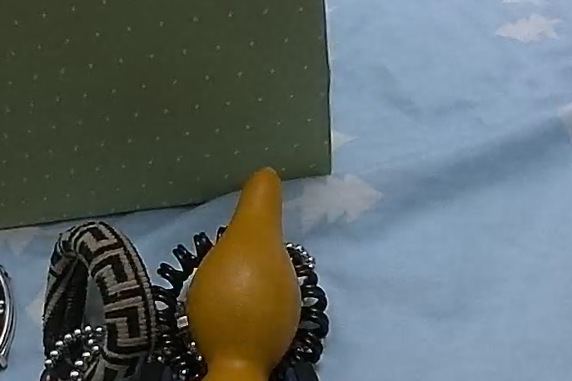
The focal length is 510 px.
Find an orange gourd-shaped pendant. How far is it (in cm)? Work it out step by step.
Pixel: (244, 301)
Edges: (188, 319), (295, 330)
Apparent size = sqrt((295 - 188)^2 + (330 - 319)^2) = 108 px
Physical size ≈ 2.6 cm
Distance from the camera = focal length * physical size / apparent size = 510 * 2.6 / 108 = 12.3 cm
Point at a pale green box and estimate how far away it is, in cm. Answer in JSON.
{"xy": [110, 46], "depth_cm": 14.7}
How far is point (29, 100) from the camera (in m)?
0.161
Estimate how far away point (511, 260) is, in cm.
14.9
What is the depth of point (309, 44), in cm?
14.5
